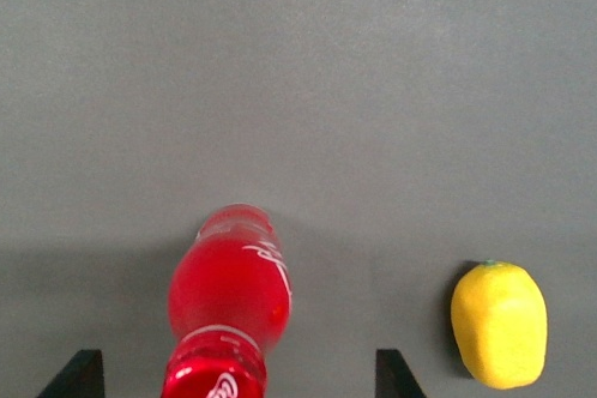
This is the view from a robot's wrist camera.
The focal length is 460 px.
**From where this photo was taken, how far away is the bottle in cm?**
14.5cm

**Estimate the sideways and vertical offset of the bottle from the gripper's line of sight. I need it in cm.**
0.1cm left; 2.2cm up

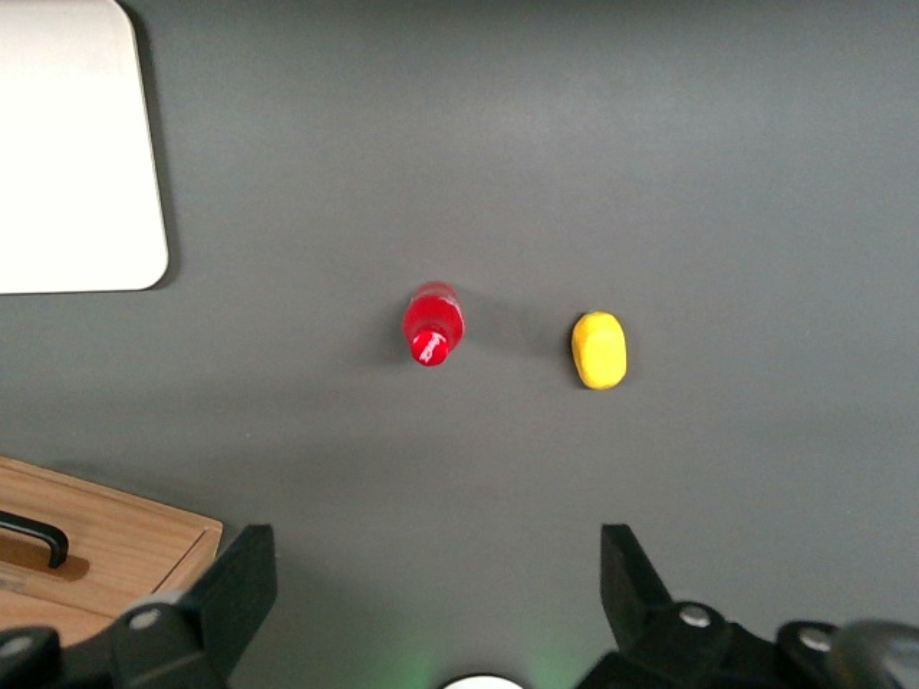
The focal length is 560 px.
**From where this photo was taken, how far away is the bottle in cm?**
44.1cm

